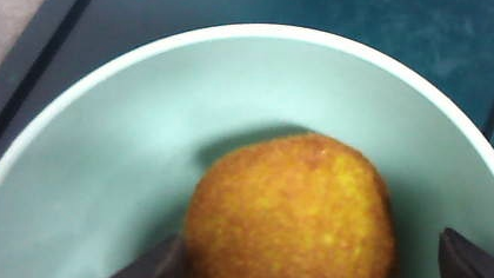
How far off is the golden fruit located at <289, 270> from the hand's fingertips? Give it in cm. 1.0
